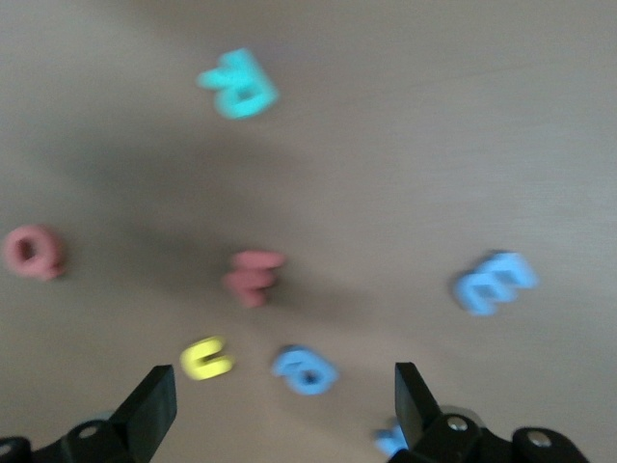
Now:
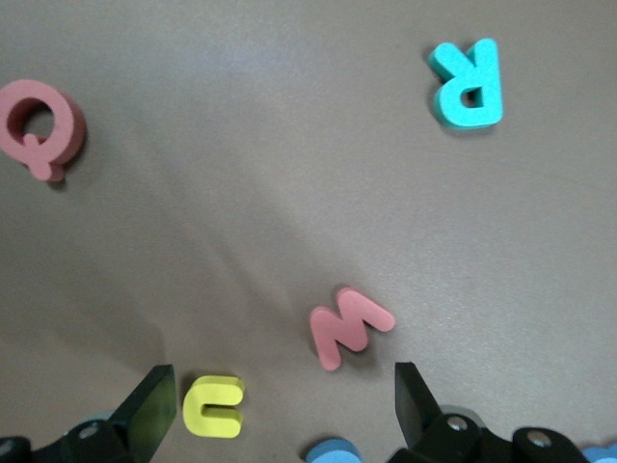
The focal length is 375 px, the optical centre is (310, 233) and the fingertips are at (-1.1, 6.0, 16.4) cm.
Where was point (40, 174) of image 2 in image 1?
[48, 275]
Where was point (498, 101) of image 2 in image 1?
[267, 88]
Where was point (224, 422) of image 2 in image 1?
[217, 364]
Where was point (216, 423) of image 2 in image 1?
[212, 367]
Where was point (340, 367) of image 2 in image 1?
[268, 301]
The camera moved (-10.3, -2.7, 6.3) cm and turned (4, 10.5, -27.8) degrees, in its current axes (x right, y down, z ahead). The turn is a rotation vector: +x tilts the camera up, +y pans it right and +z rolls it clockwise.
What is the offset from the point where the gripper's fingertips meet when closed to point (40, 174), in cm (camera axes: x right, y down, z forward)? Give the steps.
Match in image 1: (48, 275)
Lens distortion: small
Without the rotation = (48, 275) rotated by (-4, -10.5, 27.8) degrees = (-61, 143)
Parallax in x = -61 − 40 = -101 px
Pixels from centre = -61 − 310 = -371 px
Depth = (focal length × move right − pixels from centre × move ahead) ÷ parallax = (375 × (-10.3) − (-371) × 6.3) ÷ (-101) = (-3862.5 − (-2337.3)) ÷ (-101) = -1525.2 ÷ (-101) = 15.1 cm
Right of the camera ≈ -11.1 cm
Down from the camera ≈ -2.4 cm
Offset = (right, down, depth) − fingertips = (-11.1, -2.4, 15.1) − (-1.1, 6.0, 16.4) = (-10.0, -8.4, -1.3) cm
Would closing now pinch that exact spot? no
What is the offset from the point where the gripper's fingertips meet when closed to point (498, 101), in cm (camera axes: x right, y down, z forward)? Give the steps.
Match in image 1: (267, 88)
Lens distortion: small
Without the rotation = (267, 88) rotated by (-4, -10.5, 27.8) degrees = (267, 94)
Parallax in x = 267 − 498 = -231 px
Pixels from centre = 267 − 310 = -43 px
Depth = (focal length × move right − pixels from centre × move ahead) ÷ parallax = (375 × (-10.3) − (-43) × 6.3) ÷ (-231) = (-3862.5 − (-270.9)) ÷ (-231) = -3591.6 ÷ (-231) = 15.5 cm
Right of the camera = (x − centre x) × depth ÷ focal length = (498 − 310) × 15.5 ÷ 375 = 7.8 cm
Down from the camera = (y − centre y) × depth ÷ focal length = (101 − 233) × 15.5 ÷ 375 = -5.5 cm
Offset = (right, down, depth) − fingertips = (7.8, -5.5, 15.5) − (-1.1, 6.0, 16.4) = (8.9, -11.5, -0.9) cm
Would closing now pinch that exact spot? no
